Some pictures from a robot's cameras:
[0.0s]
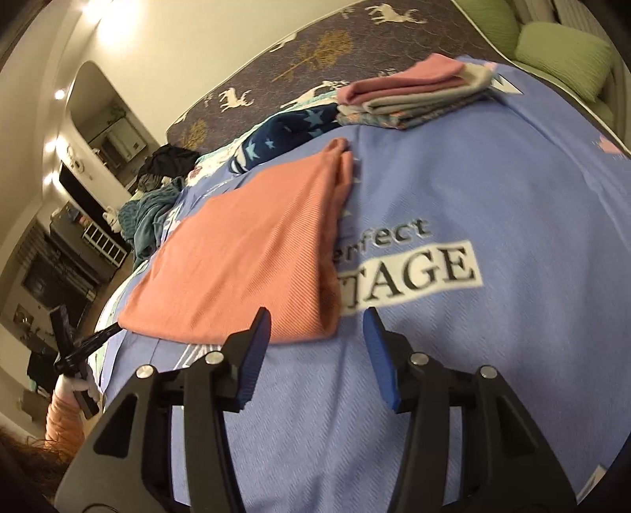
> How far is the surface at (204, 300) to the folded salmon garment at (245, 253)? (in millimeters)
64
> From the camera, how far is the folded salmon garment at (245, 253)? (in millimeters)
230
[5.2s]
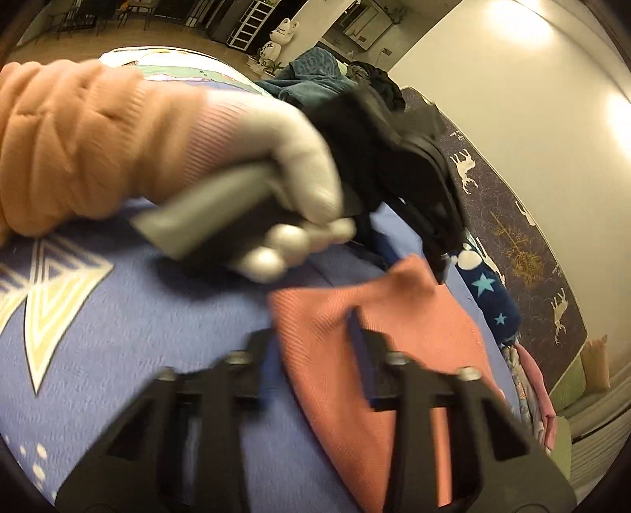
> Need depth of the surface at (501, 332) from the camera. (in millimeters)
376
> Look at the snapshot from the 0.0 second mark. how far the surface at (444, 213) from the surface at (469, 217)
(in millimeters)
20
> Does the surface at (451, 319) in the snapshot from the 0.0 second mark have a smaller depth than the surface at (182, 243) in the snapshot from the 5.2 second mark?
no
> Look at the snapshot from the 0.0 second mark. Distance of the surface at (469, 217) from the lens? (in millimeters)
149
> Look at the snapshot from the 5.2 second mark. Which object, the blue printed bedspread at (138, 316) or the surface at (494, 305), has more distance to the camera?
surface at (494, 305)
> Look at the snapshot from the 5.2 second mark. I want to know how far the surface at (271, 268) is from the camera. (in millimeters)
118
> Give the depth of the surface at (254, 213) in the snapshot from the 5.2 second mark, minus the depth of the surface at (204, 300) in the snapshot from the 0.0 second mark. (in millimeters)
-108
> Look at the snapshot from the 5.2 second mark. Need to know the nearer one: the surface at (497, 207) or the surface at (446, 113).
surface at (497, 207)
